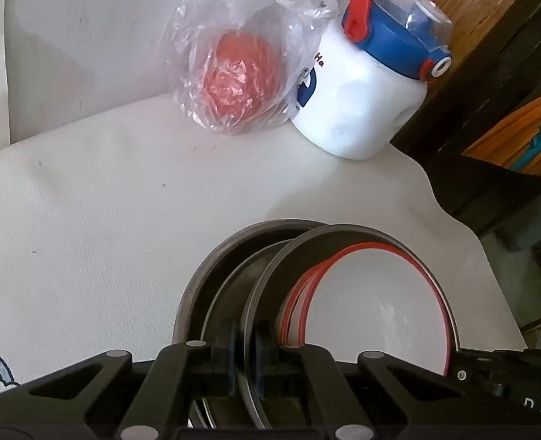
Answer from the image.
From this vantage point, how far off is the white bottle at [361, 99]? In cm, please. Round it. Say it as you would aloud.
=> Twenty-seven centimetres
I'm checking: pixel [274, 278] further than 20 centimetres from the camera? Yes or no?
=> No
Is pixel [478, 96] more distant from the camera than 90 centimetres? Yes or no?
=> No
Given pixel [192, 333] and pixel [179, 52], return the one closer to the camera.
=> Pixel [192, 333]
Could you figure out which of the steel plate at [274, 269] and the white table at [72, 246] is farther away?
=> The white table
the depth at pixel [315, 318]? In cm, please. Round it. Say it as you would aloud.
=> Fifteen centimetres
Determine whether pixel [59, 46] is located at a distance greater than 8 centimetres from the camera. Yes or no?
=> Yes
